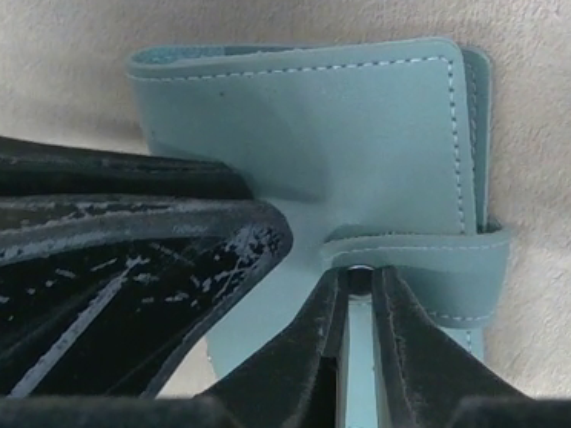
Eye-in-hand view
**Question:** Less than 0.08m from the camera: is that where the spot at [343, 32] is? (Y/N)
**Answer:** N.

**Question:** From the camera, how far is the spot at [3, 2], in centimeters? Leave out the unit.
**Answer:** 15.9

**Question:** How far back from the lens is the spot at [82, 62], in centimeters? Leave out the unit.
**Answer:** 16.1

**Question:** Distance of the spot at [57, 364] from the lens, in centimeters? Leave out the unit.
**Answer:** 11.0

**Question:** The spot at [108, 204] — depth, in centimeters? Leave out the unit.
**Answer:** 11.2

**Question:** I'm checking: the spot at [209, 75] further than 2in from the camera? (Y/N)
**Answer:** Y.

